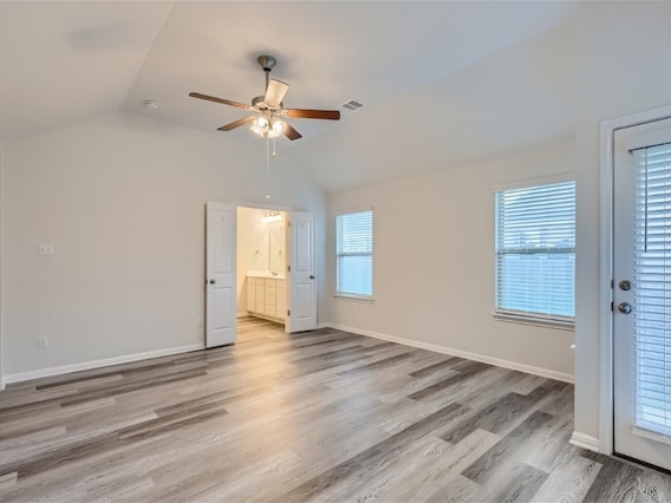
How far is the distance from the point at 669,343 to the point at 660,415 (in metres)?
0.44

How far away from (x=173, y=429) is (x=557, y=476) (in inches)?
104

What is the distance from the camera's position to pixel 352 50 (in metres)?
3.07

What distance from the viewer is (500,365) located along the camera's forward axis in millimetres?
4210

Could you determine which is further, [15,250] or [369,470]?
[15,250]

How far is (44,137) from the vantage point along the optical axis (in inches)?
162

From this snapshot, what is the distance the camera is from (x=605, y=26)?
7.53ft

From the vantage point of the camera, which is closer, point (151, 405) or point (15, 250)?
point (151, 405)

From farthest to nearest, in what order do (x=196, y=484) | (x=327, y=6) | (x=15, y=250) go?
(x=15, y=250) > (x=327, y=6) > (x=196, y=484)

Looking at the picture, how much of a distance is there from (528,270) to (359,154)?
109 inches

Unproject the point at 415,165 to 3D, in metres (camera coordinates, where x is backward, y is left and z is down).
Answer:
(-5.00, -1.11, -1.19)

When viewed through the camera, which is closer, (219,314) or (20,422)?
(20,422)

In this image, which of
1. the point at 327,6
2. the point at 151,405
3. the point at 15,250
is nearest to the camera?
the point at 327,6

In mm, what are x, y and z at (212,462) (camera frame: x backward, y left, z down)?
(-2338, 780, 1339)

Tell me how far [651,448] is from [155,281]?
5119 millimetres

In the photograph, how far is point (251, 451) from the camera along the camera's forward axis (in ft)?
8.05

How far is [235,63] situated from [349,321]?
438 cm

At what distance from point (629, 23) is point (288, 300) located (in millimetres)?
5279

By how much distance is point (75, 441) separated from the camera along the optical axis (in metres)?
2.65

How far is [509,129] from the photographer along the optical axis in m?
3.82

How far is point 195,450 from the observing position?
2479 millimetres

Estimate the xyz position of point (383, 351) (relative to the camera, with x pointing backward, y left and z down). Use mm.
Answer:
(-4989, -667, 1379)

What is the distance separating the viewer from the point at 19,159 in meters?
3.97
